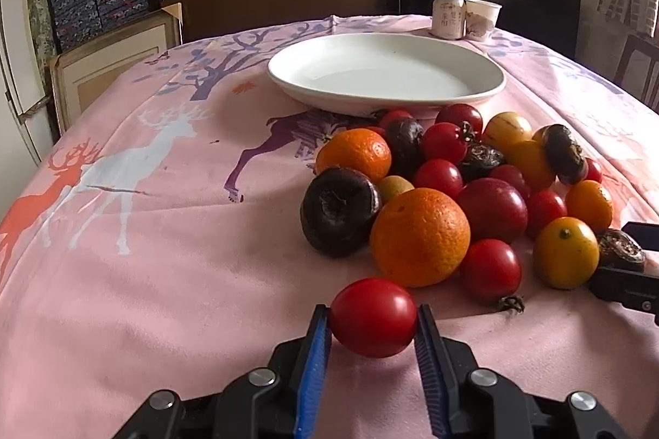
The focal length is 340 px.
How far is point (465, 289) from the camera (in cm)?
15.2
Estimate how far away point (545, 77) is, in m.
0.413
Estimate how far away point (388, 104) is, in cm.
24.2
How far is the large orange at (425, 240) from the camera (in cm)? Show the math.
Real size ≈ 4.2 cm
Edge pixels: (377, 216), (462, 259)
Size in the image = √((462 - 377)² + (259 - 216)²) = 95 px
Depth = focal length × real size / size in the image = 340 × 4.2 / 95 = 15.0 cm
